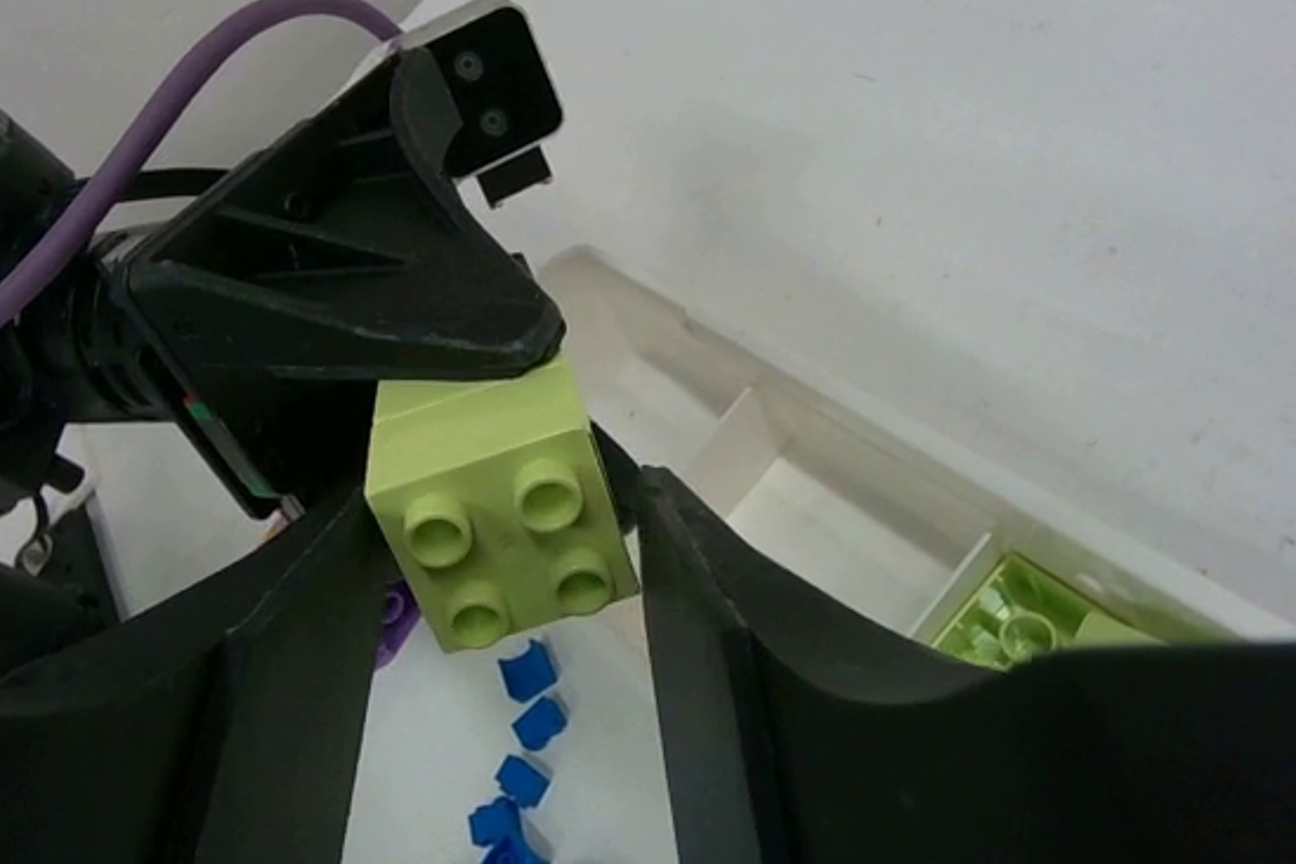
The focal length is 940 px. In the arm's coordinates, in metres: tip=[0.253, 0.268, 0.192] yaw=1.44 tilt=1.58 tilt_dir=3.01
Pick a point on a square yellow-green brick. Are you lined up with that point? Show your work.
Square yellow-green brick: at (489, 504)
Where the gripper would land if lowered vertically: (848, 778)
Error right in the picture ≈ 0.004 m
Error up in the picture ≈ -0.011 m, after correcting for the viewing angle (in raw pixels, the point is above the landing spot)
Picture right, in the arm's axes = (cos(yaw), sin(yaw)) = (cos(1.44), sin(1.44)) = (0.130, 0.991)
Picture up, in the arm's axes = (-sin(yaw), cos(yaw)) = (-0.991, 0.130)
Move = error right * picture right + error up * picture up = 0.004 * (0.130, 0.991) + (-0.011) * (-0.991, 0.130) = (0.011, 0.003) m
Goal = tip + move = (0.253, 0.268) + (0.011, 0.003) = (0.264, 0.271) m
Distance to move = sqrt(0.011^2 + 0.003^2) = 0.011 m
Lined up (within 0.02 m)? 0.011 < 0.02, so yes
